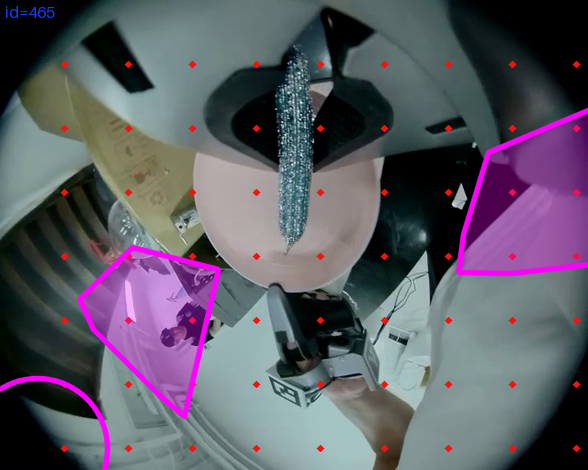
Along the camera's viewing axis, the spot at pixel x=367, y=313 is 29 cm out.
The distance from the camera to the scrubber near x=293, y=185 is 9 cm.
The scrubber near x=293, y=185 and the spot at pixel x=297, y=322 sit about 17 cm from each other.
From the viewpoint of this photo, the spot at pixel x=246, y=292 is 89 cm away.
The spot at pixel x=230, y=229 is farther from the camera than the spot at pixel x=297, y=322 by 4 cm.
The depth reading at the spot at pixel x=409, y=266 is 17 cm.
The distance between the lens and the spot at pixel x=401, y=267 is 18 cm.
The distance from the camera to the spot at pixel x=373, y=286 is 24 cm.
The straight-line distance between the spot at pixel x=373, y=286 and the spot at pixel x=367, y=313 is 11 cm.
